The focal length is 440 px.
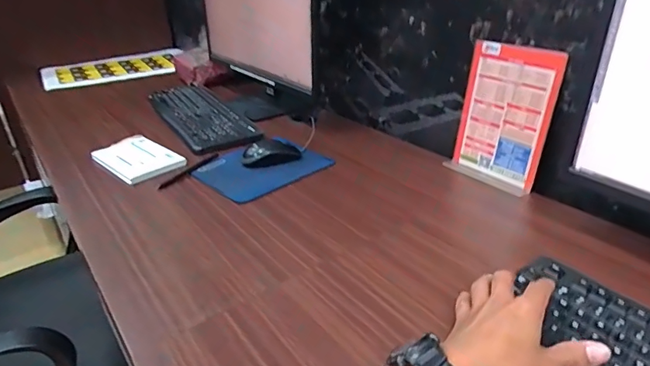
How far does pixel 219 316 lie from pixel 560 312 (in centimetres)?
35.1

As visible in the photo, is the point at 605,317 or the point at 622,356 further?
the point at 605,317

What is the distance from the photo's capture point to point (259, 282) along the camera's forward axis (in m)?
0.53

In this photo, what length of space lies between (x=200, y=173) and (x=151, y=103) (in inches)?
21.85

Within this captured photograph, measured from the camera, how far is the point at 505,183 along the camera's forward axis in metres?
0.73

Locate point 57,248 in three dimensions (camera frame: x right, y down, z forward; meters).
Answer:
(-1.174, 0.289, 1.942)

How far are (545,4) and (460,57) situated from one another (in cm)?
16.2

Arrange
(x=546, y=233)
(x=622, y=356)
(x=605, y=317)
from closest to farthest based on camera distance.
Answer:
(x=622, y=356) → (x=605, y=317) → (x=546, y=233)

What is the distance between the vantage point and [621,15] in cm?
47.2

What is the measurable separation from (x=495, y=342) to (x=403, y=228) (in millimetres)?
290

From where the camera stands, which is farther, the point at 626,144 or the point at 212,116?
the point at 212,116

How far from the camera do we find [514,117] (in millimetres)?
696

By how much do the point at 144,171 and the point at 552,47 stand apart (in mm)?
710

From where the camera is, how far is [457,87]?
0.79m

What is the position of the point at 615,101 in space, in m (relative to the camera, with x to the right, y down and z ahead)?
(0.328, -0.092, 0.499)

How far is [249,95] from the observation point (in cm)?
114.0

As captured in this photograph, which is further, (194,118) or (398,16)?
(194,118)

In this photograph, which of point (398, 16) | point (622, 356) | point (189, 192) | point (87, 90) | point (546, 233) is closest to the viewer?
point (622, 356)

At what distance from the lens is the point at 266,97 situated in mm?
1138

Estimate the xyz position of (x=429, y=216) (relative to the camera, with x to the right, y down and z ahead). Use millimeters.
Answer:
(183, 58, 773)

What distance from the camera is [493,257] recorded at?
72.1cm

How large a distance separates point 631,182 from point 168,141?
1.06 metres

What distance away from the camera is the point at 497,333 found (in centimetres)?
35.4
